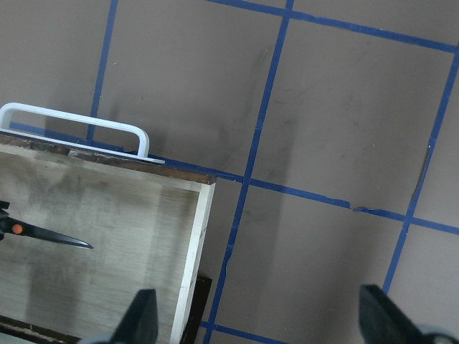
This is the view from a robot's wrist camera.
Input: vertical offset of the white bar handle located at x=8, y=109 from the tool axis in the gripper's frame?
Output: The up/down move of the end effector in its own frame that lines it up with the white bar handle located at x=8, y=109 is 4.3 in up.
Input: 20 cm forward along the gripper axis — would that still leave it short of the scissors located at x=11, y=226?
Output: No.
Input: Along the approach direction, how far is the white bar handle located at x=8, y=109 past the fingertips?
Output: Approx. 8.4 in.
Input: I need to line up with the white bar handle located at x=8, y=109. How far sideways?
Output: 10.1 in left to line up with the white bar handle located at x=8, y=109.
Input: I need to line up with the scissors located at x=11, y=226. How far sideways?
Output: Should be 9.0 in left.
